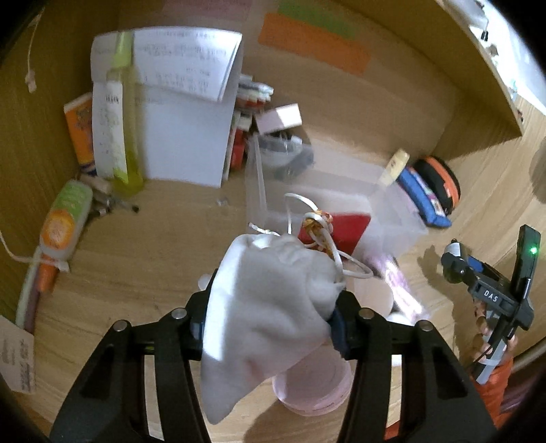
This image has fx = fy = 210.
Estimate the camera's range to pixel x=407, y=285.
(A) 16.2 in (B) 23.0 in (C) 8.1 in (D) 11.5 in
C
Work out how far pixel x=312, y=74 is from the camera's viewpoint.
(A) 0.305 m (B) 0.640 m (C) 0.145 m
A
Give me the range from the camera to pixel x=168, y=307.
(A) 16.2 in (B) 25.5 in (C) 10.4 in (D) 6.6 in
D
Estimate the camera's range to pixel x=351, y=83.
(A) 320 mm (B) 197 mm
A
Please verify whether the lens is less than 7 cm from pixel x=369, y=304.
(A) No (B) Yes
A
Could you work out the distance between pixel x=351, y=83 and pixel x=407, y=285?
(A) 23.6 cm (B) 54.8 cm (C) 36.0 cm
C
